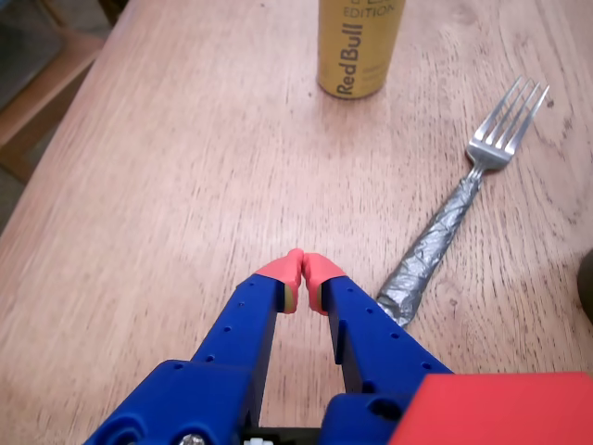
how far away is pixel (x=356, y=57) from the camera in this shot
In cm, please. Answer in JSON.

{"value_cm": 35.9}

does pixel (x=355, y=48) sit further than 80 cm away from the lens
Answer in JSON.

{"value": false}

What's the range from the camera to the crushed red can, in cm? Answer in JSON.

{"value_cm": null}

